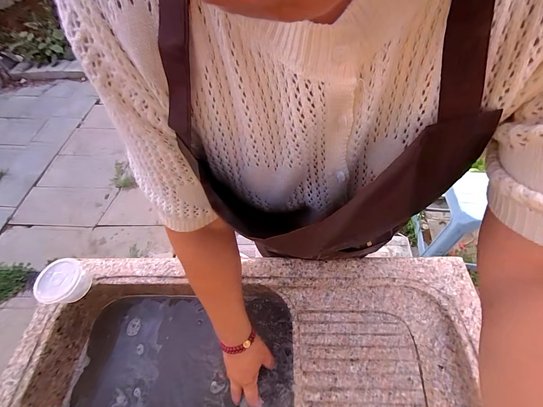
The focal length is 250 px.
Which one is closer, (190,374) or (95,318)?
(190,374)

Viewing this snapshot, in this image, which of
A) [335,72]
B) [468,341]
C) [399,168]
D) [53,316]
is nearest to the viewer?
[335,72]

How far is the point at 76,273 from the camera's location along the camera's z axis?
18.43 inches

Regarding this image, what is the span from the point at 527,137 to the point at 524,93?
0.024 m

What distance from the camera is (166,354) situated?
512 mm

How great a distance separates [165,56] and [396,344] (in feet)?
1.667

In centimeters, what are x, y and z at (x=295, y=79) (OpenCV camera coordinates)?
(1.6, -7.9, 16.0)

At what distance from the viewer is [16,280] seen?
140.9 centimetres

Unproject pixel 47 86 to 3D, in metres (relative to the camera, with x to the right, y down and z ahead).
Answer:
(-1.729, -0.908, 1.977)

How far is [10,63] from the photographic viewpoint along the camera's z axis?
190.5cm

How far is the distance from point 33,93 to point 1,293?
1.450 meters

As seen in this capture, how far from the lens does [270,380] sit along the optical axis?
47.4cm

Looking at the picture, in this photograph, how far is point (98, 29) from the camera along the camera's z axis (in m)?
0.161

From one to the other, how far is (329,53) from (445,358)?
492 mm

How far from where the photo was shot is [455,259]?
460 millimetres

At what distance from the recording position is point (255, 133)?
0.192m

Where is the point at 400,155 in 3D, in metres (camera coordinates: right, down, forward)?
(0.097, -0.036, 0.190)

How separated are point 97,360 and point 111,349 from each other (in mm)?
28

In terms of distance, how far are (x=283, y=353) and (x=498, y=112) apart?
1.630 feet

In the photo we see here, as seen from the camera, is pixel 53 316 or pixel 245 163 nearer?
pixel 245 163

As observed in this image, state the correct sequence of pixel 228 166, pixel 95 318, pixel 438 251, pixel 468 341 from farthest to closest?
pixel 438 251, pixel 95 318, pixel 468 341, pixel 228 166

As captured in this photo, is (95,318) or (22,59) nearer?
(95,318)

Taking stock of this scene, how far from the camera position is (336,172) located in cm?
21.5
